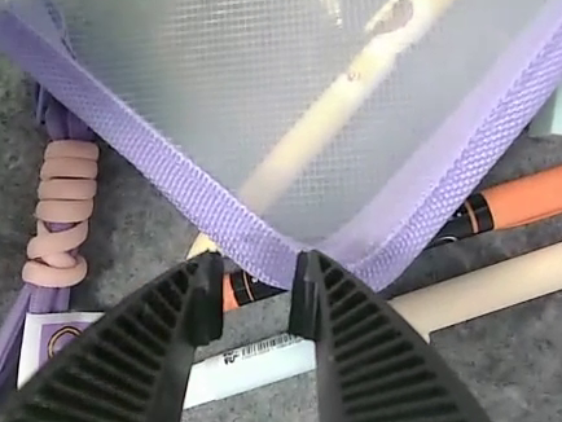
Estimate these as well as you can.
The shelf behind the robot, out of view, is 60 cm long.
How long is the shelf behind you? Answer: The shelf behind me is 60 cm long.
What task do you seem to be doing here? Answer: I seem to be handling a mesh pouch with purple trim among some pens or markers.
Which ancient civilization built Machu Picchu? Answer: Machu Picchu was built by the Inca.
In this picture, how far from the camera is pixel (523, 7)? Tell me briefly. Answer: The photo places pixel (523, 7) at a depth of 16.9 cm.
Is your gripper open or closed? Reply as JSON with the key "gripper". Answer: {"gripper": "open"}
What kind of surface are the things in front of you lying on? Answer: A mottled dark grey surface
